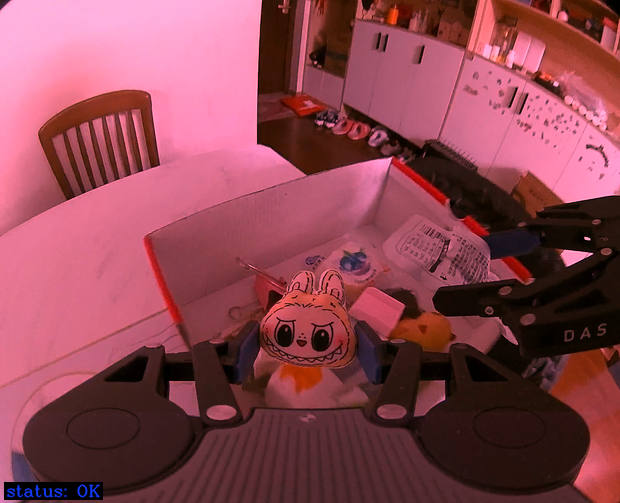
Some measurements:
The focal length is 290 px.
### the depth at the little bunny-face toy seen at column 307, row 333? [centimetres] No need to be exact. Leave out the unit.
13

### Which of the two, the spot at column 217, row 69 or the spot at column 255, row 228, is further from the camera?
spot at column 217, row 69

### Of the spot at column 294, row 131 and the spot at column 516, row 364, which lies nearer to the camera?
spot at column 516, row 364

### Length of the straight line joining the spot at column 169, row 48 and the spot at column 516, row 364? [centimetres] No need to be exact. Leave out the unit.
126

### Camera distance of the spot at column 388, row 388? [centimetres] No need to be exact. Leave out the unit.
7

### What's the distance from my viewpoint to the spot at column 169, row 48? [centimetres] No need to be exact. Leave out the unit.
72

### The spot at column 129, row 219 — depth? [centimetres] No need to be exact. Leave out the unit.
36

